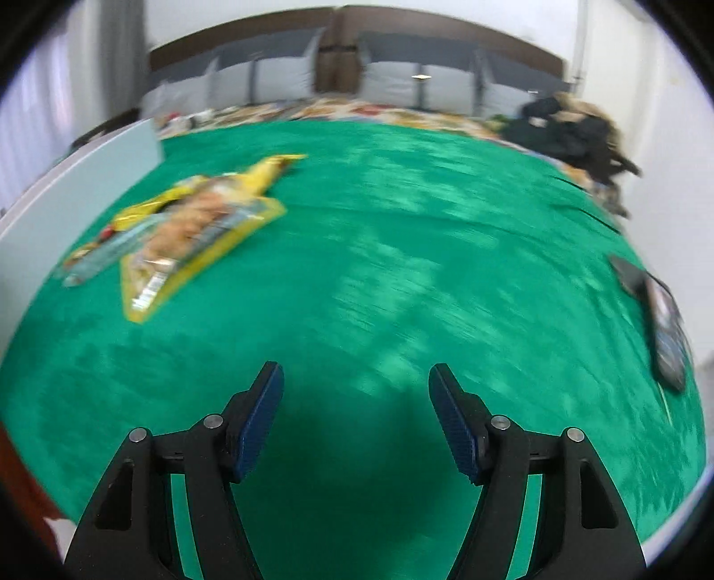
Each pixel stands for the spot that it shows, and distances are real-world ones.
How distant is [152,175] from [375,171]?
1.242 ft

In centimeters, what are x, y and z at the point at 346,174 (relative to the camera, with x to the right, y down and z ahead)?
(-0.9, -14.8, 31.5)

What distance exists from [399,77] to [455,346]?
1278 mm

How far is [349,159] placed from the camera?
350mm

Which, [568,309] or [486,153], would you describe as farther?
[486,153]

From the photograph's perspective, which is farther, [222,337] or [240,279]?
[240,279]

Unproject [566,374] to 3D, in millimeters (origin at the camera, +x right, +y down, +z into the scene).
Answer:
(150, 56, 145)

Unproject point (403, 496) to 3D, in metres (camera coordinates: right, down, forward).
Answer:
(0.024, 0.096, 0.104)

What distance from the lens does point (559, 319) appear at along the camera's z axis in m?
0.18

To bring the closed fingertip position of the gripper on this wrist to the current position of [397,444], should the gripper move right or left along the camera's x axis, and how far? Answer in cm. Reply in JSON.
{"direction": "right", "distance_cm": 2.1}

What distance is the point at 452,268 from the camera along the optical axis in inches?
8.18

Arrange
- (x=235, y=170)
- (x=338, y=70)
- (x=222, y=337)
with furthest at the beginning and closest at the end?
(x=338, y=70) → (x=235, y=170) → (x=222, y=337)

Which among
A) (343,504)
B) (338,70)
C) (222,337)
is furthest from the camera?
(338,70)

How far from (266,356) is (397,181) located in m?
0.25

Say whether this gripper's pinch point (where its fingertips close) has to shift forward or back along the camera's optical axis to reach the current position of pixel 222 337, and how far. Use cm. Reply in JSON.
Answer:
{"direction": "forward", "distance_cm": 3.0}

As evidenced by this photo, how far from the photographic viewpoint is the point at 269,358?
5.97 inches

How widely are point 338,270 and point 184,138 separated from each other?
2.018 feet

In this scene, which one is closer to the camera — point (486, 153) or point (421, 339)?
point (421, 339)

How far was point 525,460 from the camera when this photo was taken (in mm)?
53

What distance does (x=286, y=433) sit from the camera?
12.4 cm

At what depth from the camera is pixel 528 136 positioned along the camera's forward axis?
81.8 centimetres

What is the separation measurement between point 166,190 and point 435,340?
38.6 cm

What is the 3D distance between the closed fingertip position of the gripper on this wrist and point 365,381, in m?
0.02

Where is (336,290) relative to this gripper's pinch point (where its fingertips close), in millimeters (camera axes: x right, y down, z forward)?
(-13, -39, 59)

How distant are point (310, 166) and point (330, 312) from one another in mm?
240

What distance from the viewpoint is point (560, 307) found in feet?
0.61

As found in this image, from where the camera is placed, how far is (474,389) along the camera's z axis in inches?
5.59
